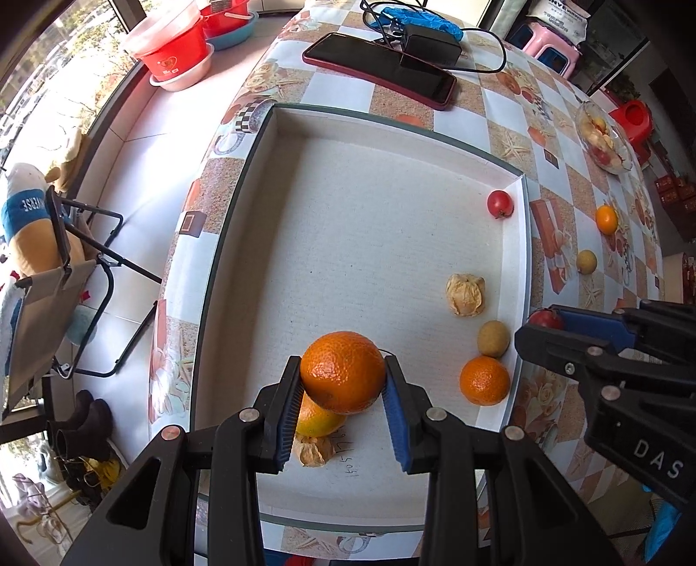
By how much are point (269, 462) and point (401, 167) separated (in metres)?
0.210

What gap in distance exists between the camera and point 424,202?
191 millimetres

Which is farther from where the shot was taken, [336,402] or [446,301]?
[446,301]

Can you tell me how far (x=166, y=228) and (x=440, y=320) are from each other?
0.895m

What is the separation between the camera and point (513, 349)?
161 millimetres

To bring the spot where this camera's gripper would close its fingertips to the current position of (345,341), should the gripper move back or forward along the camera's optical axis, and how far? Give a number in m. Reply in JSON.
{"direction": "back", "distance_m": 0.026}

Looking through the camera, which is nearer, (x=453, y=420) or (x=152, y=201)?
(x=453, y=420)

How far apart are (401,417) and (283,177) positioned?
0.585 feet

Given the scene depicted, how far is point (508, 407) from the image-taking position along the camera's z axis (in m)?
0.151

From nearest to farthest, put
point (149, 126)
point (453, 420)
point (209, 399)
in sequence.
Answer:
1. point (453, 420)
2. point (209, 399)
3. point (149, 126)

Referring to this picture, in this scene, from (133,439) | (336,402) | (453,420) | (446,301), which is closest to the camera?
(453,420)

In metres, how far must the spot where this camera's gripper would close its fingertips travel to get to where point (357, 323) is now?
0.051

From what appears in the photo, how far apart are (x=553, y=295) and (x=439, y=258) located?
131 millimetres

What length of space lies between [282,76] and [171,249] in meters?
0.201

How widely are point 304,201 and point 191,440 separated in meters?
0.165

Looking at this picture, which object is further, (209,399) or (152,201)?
(152,201)

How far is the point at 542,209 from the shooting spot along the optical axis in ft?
0.665

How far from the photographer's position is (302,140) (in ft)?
0.621

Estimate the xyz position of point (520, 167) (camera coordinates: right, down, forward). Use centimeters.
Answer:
(18.6, -13.4, 20.6)

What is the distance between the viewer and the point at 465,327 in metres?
0.184

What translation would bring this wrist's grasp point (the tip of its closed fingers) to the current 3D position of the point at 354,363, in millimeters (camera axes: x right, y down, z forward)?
(5, -10, -32)

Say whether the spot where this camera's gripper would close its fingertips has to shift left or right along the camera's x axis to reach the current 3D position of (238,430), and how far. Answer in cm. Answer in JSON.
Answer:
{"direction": "left", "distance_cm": 3.0}

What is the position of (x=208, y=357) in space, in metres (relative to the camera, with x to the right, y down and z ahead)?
(-0.086, 0.039, 0.155)

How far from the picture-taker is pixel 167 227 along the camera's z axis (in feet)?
2.422

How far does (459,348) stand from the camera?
182 mm

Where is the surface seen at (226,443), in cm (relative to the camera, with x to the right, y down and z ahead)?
(-3.2, 4.1, 6.2)

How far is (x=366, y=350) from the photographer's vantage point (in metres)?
0.104
